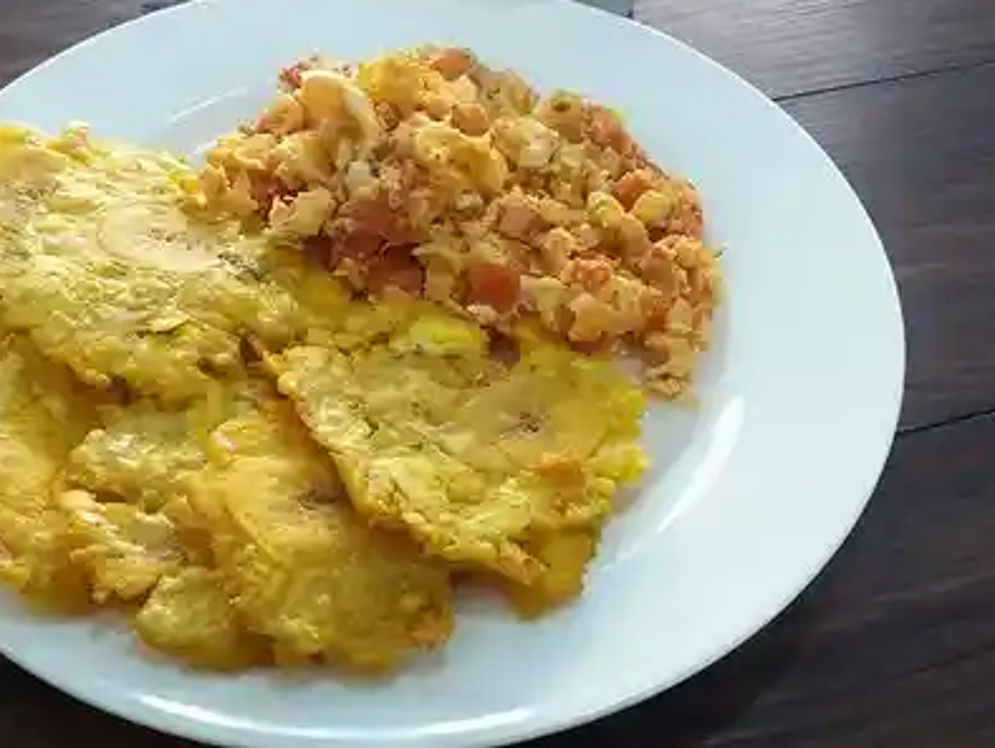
**Question:** How long is the scrambled egg at <478, 203> please in mm? No need to be exact. Just the number.
**Answer:** 129

**Question:** How far off is the scrambled egg at <478, 203> from the flattened plantain slice at <476, 443> in mm? No need to be exact. Just the number.
**Answer:** 76

**Question:** Okay, and how long is the flattened plantain slice at <476, 443> in mm? No need to be exact. Just the number.
**Answer:** 87

